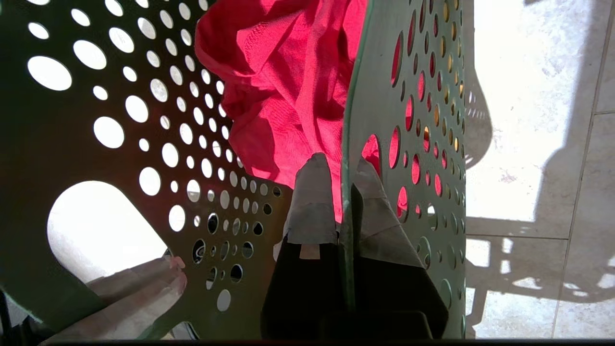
**checking depth order, the point at (x=542, y=191) or the point at (x=536, y=290) nearer the camera?**
point at (x=542, y=191)

**What distance is the point at (x=570, y=239) from the camera at? [centimeters] Number only.**
43.1

**Straight-line distance, the point at (x=542, y=191) to the point at (x=570, y=236)? [centimeters] Number only.**
8.2

**If I'm looking through this camera, how far away is the point at (x=569, y=221)? [centimeters] Number only.**
42.1

**What depth does the camera see the point at (x=570, y=236) at? [centimeters] Number only.**
42.9

**please estimate depth for the point at (x=485, y=175)
[centimeters] Number only.**
43.5

**Tell me the distance from the camera to the point at (x=531, y=284). [centimeters] Number only.**
48.4

